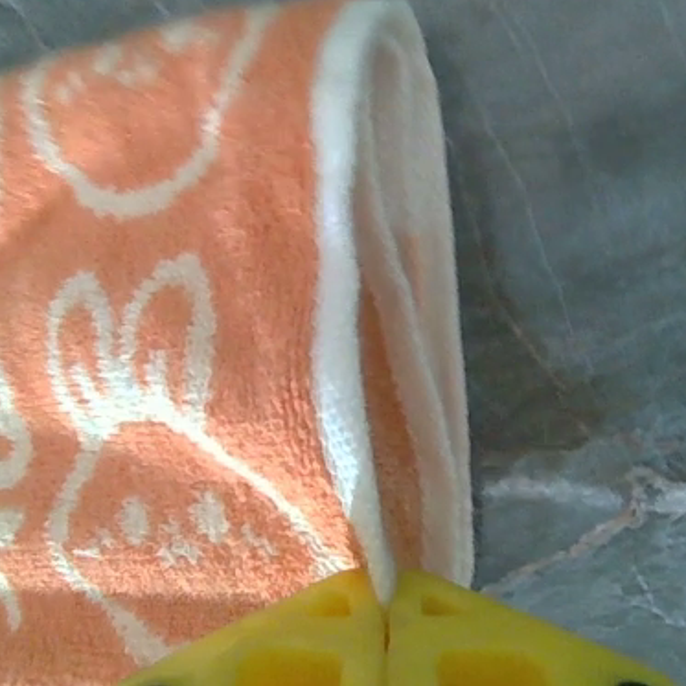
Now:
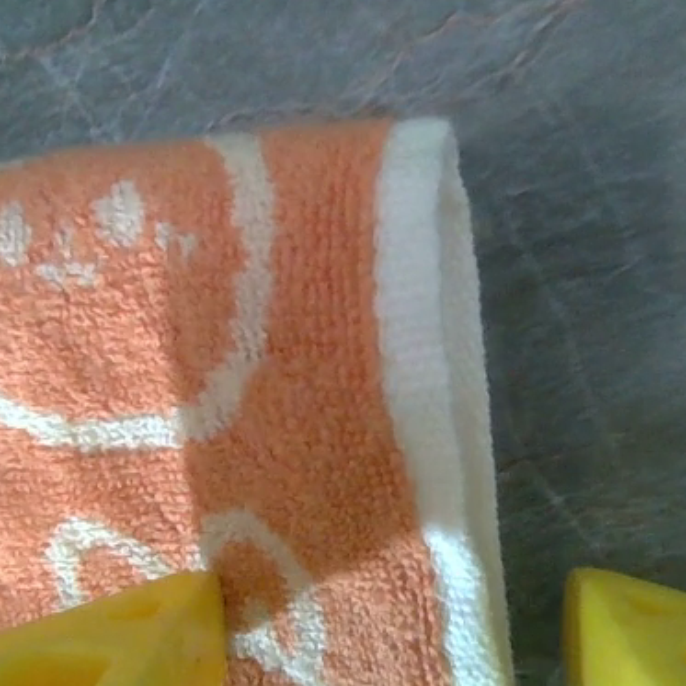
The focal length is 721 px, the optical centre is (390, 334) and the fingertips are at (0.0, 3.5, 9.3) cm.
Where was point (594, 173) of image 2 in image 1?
[548, 83]
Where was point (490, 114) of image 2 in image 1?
[474, 41]
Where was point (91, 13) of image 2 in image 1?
out of view
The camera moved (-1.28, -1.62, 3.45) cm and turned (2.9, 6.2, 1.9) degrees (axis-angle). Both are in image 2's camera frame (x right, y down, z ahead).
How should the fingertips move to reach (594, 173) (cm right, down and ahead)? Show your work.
In image 1: (548, 83)
Lens distortion: small
Corrected for the turn = (548, 83) rotated by (-2.9, -6.2, -1.9) degrees = (458, 123)
Parallax in x = 458 - 594 = -136 px
Pixels from centre = 458 - 390 = 68 px
Depth = (focal length * move right - pixels from centre * move ahead) / parallax = (721 * (-1.28) - 68 * 3.45) / (-136) = (-922.88 - 234.6) / (-136) = -1157.48 / (-136) = 8.5 cm
Right of the camera = (x - centre x) * depth / focal length = (594 - 390) * 8.5 / 721 = 2.4 cm
Down from the camera = (y - centre y) * depth / focal length = (173 - 334) * 8.5 / 721 = -1.9 cm
Offset = (right, down, depth) - fingertips = (2.4, -1.9, 8.5) - (0.0, 3.5, 9.3) = (2.4, -5.4, -0.8) cm
Between the fingers? no
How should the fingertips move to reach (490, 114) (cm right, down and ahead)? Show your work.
In image 1: (474, 41)
Lens distortion: small
Corrected for the turn = (474, 41) rotated by (-2.9, -6.2, -1.9) degrees = (386, 83)
Parallax in x = 386 - 490 = -104 px
Pixels from centre = 386 - 390 = -4 px
Depth = (focal length * move right - pixels from centre * move ahead) / parallax = (721 * (-1.28) - (-4) * 3.45) / (-104) = (-922.88 - (-13.8)) / (-104) = -909.08 / (-104) = 8.7 cm
Right of the camera = (x - centre x) * depth / focal length = (490 - 390) * 8.7 / 721 = 1.2 cm
Down from the camera = (y - centre y) * depth / focal length = (114 - 334) * 8.7 / 721 = -2.7 cm
Offset = (right, down, depth) - fingertips = (1.2, -2.7, 8.7) - (0.0, 3.5, 9.3) = (1.2, -6.2, -0.6) cm
Between the fingers? no
